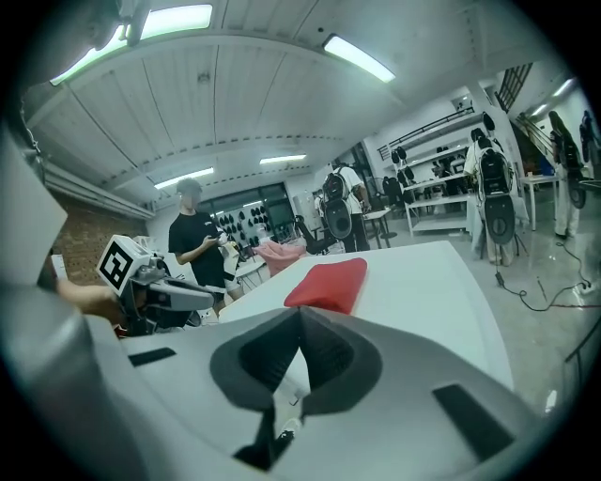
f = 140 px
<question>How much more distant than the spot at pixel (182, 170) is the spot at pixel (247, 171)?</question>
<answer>1.5 metres more distance.</answer>
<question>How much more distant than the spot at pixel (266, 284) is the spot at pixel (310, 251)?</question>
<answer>2.0 metres more distance.</answer>
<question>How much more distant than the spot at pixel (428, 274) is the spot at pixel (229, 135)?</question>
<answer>1.8 metres more distance.</answer>
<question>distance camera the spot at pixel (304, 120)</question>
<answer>I'd estimate 2.3 metres.</answer>
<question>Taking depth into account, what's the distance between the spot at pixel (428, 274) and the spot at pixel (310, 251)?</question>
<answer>The distance is about 2.4 metres.</answer>
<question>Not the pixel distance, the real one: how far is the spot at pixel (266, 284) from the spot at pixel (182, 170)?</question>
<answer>Estimated: 3.4 metres.</answer>
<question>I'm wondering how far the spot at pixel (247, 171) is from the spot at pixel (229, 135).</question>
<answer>I get 1.8 metres.</answer>
